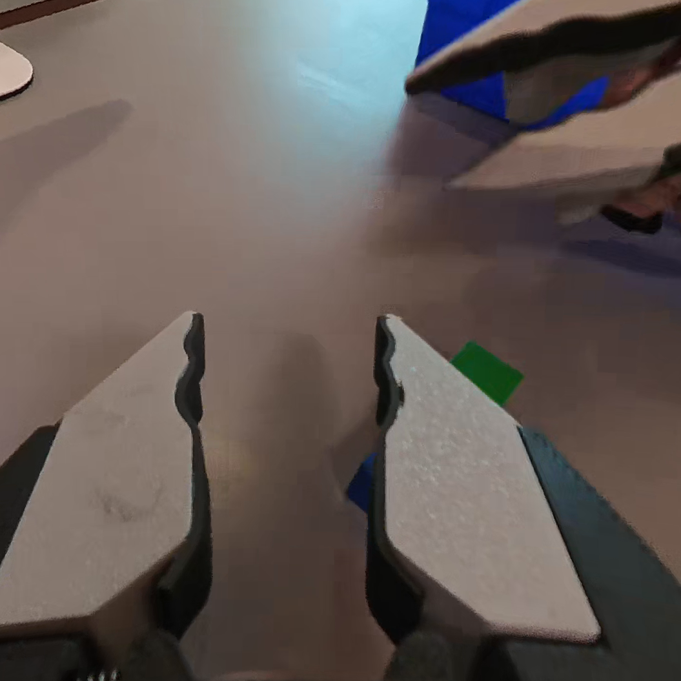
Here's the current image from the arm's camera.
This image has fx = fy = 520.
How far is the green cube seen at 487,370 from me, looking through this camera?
20.4 cm
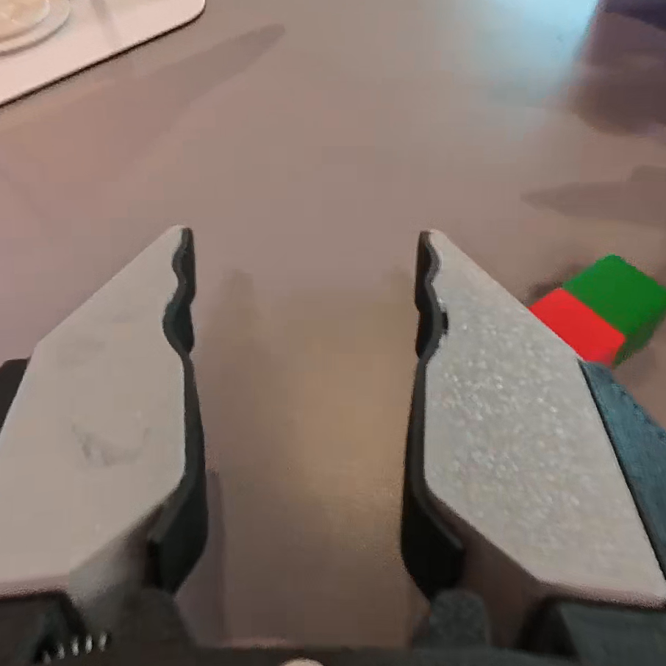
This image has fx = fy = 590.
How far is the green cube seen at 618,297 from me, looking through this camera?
19.1 cm
